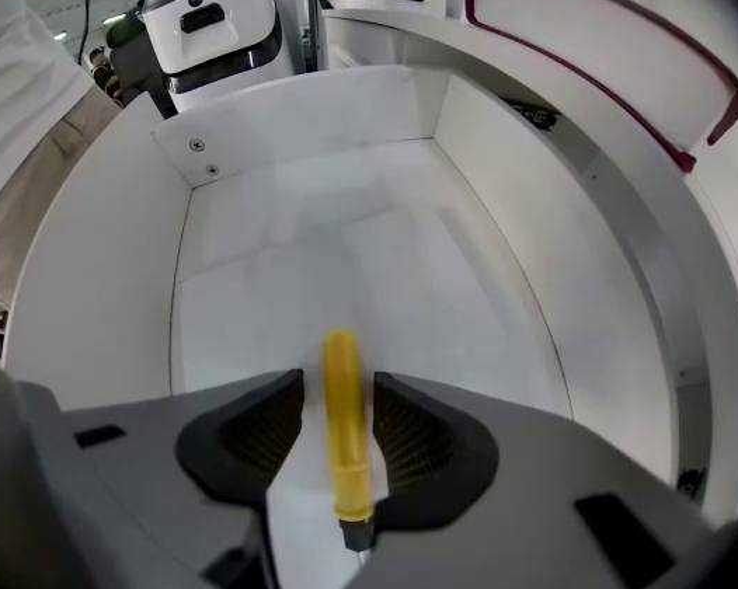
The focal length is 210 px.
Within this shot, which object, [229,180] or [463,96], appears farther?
[229,180]

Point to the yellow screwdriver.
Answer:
(344, 446)

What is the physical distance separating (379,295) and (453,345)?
2.20 inches

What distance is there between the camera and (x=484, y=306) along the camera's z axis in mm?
139

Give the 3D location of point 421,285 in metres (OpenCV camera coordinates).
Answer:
(0.035, -0.006, 0.140)

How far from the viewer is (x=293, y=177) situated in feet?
0.60

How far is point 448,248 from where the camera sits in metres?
0.15

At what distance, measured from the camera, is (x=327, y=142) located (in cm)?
18.6

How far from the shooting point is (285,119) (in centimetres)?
15.0

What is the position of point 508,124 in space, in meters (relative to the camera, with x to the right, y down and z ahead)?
(0.116, -0.130, 0.124)

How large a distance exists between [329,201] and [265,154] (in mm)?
93

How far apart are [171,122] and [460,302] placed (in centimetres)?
28.4

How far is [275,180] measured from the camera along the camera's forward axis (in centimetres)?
18.1

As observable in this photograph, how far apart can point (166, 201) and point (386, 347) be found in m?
0.23

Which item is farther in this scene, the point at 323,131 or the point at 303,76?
the point at 323,131

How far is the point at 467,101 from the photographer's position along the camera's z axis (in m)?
0.15

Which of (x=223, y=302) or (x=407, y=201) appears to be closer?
(x=223, y=302)

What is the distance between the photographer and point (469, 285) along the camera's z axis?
14.2cm
